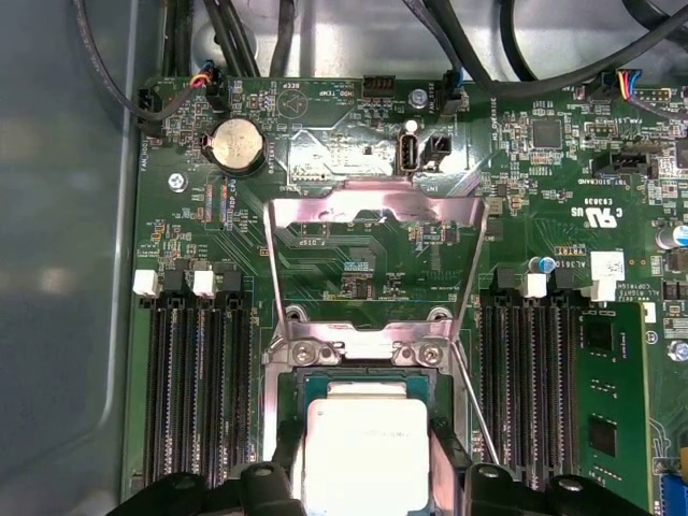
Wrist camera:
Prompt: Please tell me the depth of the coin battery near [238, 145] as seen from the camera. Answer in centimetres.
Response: 16.3 cm.

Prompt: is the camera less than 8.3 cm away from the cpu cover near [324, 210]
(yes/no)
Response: No.

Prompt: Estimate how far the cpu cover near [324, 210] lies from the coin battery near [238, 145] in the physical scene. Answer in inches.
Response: 1.6 in.

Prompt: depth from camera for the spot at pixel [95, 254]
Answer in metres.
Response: 0.145 m.

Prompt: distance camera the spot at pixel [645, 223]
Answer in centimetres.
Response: 16.7 cm.

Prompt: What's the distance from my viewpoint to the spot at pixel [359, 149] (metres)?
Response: 0.169 m.

